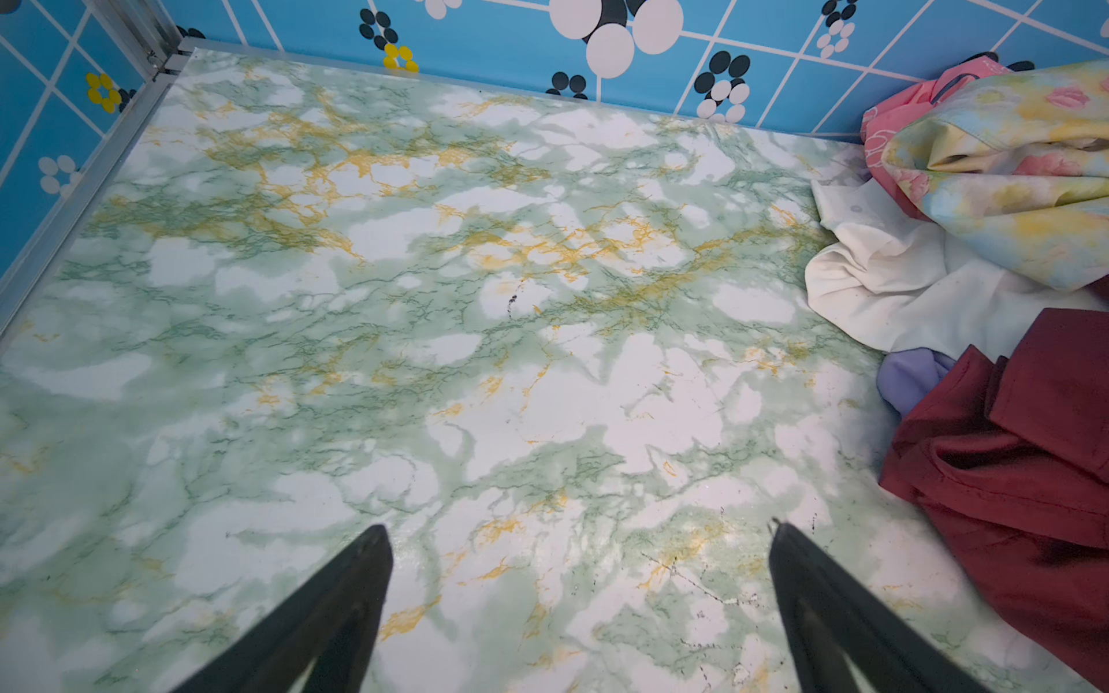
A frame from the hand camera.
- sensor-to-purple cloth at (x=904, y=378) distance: 346 millimeters
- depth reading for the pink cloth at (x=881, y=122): 478 millimeters
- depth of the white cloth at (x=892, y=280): 395 millimeters
